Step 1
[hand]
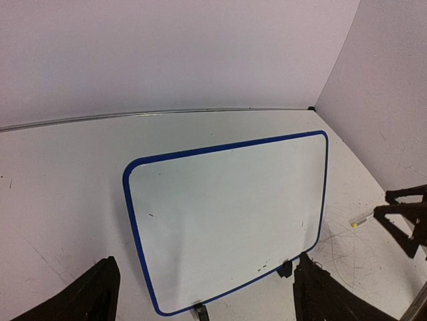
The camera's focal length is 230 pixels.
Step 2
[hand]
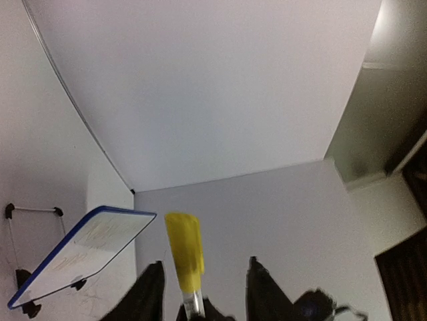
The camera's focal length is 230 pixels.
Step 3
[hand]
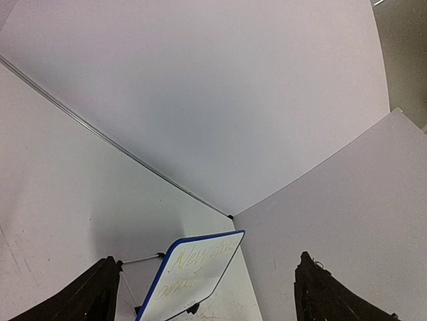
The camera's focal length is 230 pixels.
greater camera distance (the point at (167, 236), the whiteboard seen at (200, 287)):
point at (167, 236)
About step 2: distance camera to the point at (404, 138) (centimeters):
113.5
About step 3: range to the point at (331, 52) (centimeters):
58.6
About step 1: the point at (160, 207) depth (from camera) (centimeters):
21.5
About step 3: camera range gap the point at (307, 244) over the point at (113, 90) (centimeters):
25.5
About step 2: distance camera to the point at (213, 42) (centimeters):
51.2
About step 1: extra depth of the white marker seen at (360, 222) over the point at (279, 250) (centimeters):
13.2
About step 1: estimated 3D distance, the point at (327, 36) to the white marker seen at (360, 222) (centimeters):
57.8
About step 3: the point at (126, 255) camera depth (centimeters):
43.5
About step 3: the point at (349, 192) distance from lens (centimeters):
80.6
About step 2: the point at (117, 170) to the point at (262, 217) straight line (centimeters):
62.2
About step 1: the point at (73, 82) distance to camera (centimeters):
48.6
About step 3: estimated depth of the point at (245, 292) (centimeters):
73.7
